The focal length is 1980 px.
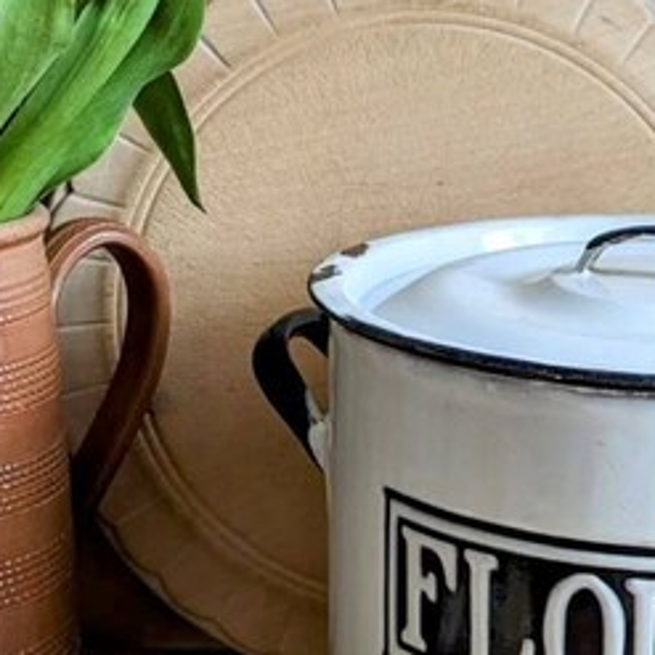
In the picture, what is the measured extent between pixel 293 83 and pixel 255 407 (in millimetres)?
141

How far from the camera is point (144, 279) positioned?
2.58 feet

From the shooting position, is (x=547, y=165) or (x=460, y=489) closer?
(x=460, y=489)

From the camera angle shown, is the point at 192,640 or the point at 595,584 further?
the point at 192,640

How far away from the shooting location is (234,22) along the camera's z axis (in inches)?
34.1

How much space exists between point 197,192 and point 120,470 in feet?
0.48

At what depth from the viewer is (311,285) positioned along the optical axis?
68cm

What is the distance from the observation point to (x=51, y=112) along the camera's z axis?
705 millimetres

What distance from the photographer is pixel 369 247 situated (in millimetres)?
721

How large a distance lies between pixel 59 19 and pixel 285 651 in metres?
0.34

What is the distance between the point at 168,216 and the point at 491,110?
15 cm

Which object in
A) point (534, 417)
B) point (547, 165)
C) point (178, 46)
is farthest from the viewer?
point (547, 165)

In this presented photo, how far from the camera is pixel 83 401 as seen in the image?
2.93ft

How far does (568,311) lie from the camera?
0.63m

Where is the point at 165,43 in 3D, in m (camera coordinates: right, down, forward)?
(-0.06, -0.10, 0.72)

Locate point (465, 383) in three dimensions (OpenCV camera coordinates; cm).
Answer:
(4, 2, 60)

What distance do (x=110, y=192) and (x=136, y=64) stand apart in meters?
0.16

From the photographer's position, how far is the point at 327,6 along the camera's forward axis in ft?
2.83

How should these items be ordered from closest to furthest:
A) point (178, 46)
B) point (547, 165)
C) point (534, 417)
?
1. point (534, 417)
2. point (178, 46)
3. point (547, 165)

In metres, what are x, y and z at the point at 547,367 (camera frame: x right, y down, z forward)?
(0.06, 0.01, 0.58)

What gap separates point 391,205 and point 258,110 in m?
0.07

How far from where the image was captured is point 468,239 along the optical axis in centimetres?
75

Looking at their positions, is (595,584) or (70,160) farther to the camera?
(70,160)
